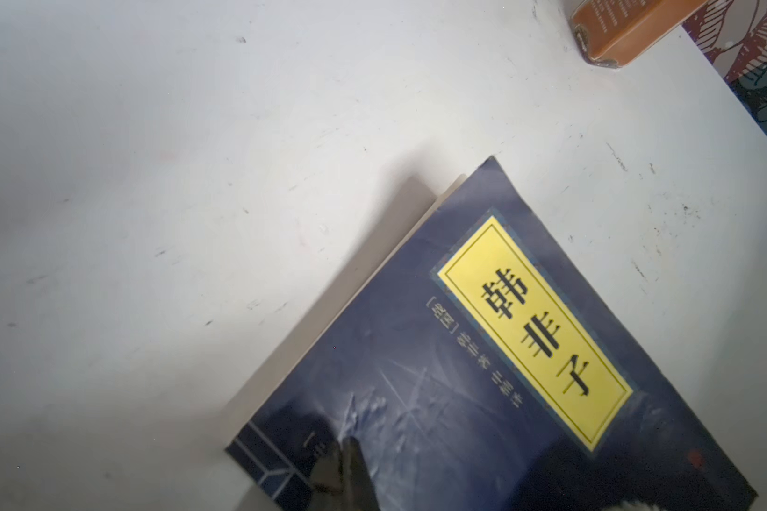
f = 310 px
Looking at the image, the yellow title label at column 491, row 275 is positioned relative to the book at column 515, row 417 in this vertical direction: up.
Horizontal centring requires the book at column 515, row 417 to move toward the left.
